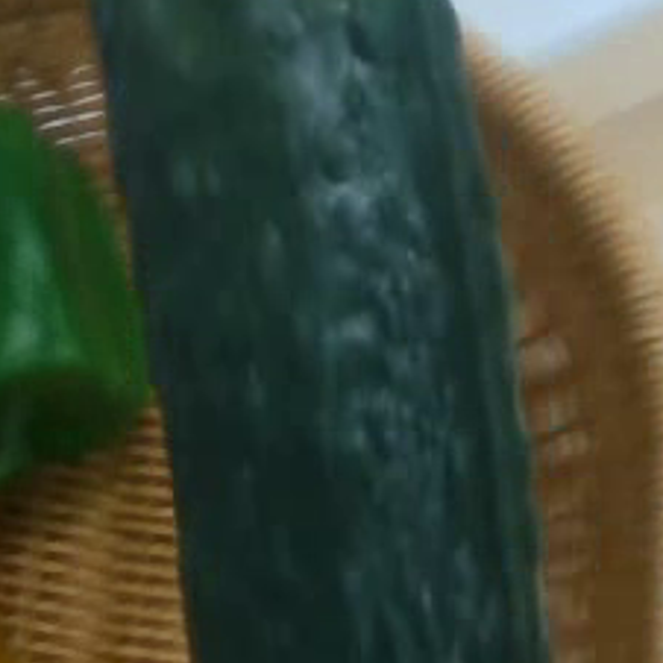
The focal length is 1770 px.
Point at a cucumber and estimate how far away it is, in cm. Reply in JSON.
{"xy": [297, 159], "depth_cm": 13.2}
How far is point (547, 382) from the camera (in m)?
0.390
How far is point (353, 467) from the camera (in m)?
0.135
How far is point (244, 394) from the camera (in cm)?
13.7
